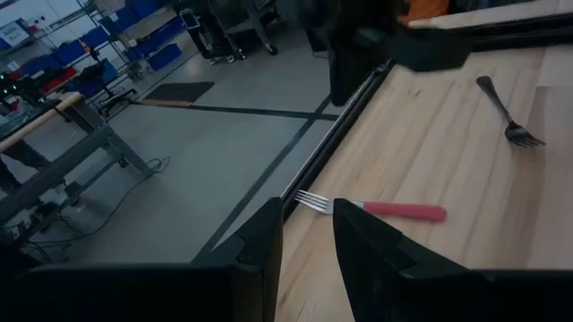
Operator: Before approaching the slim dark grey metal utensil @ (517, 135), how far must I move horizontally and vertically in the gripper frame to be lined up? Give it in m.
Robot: Shift 0.288 m to the right and 0.038 m down.
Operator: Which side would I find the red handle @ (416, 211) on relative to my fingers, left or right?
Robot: I'd say right.
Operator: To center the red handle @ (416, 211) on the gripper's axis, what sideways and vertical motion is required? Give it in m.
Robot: To center the red handle @ (416, 211) on the tool axis, the gripper moves 0.146 m to the right and 0.120 m down.
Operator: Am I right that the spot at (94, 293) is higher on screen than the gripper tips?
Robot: No.
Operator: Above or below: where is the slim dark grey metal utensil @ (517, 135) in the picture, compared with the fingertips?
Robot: In the picture, the slim dark grey metal utensil @ (517, 135) is above the fingertips.
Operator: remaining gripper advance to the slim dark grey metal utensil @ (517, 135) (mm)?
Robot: Approximately 268 mm.
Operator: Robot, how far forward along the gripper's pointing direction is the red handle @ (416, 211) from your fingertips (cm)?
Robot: The red handle @ (416, 211) is 21.6 cm ahead.
